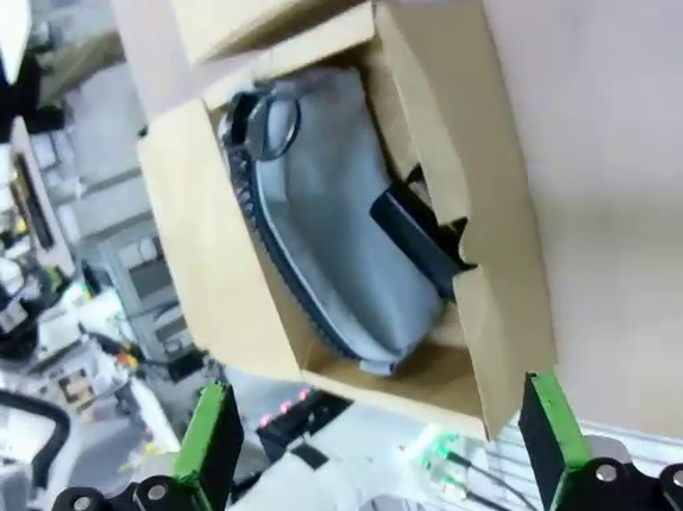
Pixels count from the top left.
From the viewpoint of this shot, is the stapler near (419, 240) under 0.6 meters away? (Y/N)
Answer:
Y.
How far back from the lens is the box near (507, 267)? Answer in m. Just the number.
Answer:
0.264
Can you estimate how far the pouch near (335, 238) is from the stapler near (419, 240)? Answer in m. Just the number.
Answer:
0.052
Would you say the pouch near (335, 238) sits under 0.14 meters away from the camera? (Y/N)
Answer:
N.
How far away from the viewer does the surface at (249, 36) sit? Answer in m. Just the number.
Answer:
0.292
Find the depth of the surface at (402, 271). Answer in m. Just the number.
Answer:
0.346
Please identify which of the surface at (186, 233) and the surface at (260, 70) is nearest the camera.
Answer:
surface at (260, 70)
camera to the surface at (299, 346) distance pls
Answer in m. Just the number.
Answer:
0.402
